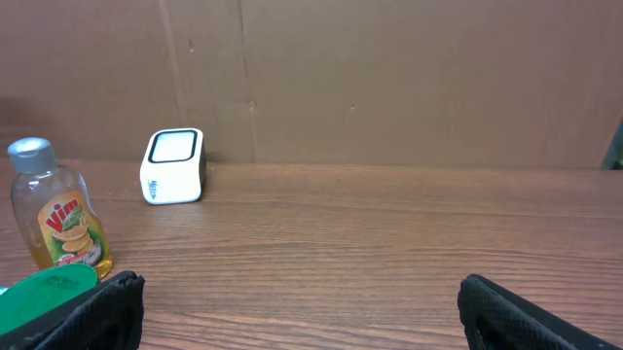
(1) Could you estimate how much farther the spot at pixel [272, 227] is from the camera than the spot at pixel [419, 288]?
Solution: The spot at pixel [272, 227] is 10.5 centimeters farther back.
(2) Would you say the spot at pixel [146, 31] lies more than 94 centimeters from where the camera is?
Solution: No.
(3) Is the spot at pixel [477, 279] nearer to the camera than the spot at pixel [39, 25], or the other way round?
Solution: The spot at pixel [477, 279], I think.
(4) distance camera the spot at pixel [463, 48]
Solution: Looks like 52.7 centimeters.
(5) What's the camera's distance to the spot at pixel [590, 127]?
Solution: Looks like 55.9 centimeters.
